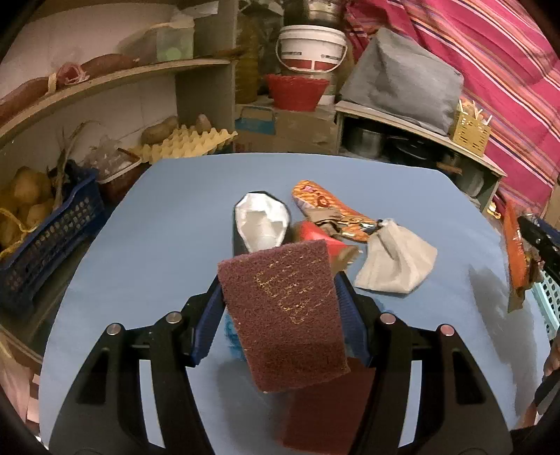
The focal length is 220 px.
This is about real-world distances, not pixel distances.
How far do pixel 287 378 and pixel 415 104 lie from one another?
91.3 cm

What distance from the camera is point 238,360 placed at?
147 millimetres

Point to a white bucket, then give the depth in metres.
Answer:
(310, 46), 0.662 metres

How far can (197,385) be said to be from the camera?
0.125 m

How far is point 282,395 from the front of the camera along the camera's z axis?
0.412 feet

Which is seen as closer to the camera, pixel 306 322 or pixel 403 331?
pixel 403 331

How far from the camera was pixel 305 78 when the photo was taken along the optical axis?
0.600 m

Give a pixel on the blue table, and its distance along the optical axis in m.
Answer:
(157,228), 0.258 m

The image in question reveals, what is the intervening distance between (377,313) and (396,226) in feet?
0.583

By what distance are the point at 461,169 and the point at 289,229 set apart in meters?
0.994

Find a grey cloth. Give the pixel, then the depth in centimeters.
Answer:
(395,261), 20.2 centimeters

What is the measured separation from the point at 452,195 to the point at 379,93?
590mm

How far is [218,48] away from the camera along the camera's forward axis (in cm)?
52.1

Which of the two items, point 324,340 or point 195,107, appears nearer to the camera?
point 324,340

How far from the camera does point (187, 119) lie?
0.735m

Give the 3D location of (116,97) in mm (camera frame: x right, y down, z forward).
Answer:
(-506, -387, 437)

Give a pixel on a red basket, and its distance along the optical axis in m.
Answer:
[296, 91], 0.631 m

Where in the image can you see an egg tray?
[185, 141]

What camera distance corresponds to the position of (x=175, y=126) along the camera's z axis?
68.7cm

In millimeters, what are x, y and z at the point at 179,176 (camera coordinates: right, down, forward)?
(-182, -83, 355)

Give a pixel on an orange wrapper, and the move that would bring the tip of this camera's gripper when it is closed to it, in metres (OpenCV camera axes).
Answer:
(329, 202), offset (0.071, -0.064, 0.173)

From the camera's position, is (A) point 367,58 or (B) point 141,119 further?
(A) point 367,58

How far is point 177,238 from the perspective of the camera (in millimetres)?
245
